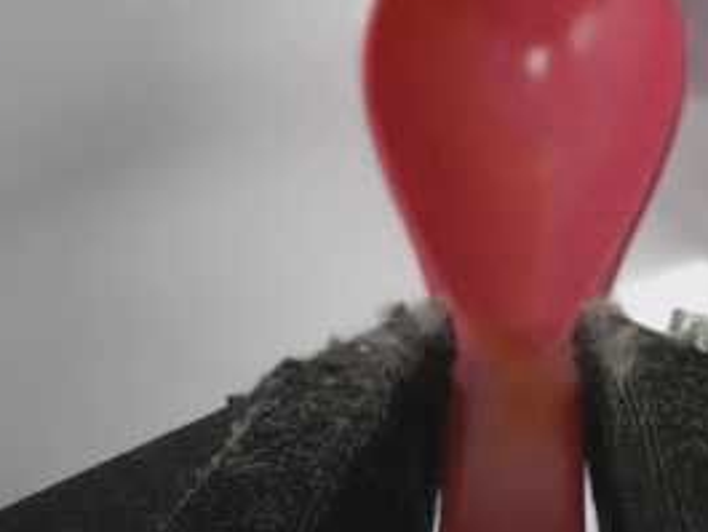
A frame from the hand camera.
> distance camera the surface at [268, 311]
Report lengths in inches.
9.5 in
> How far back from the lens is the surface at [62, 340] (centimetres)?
23.4 cm
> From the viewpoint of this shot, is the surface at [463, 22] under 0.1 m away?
no
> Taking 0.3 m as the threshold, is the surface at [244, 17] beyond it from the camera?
no
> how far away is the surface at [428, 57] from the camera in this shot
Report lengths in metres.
0.199 m
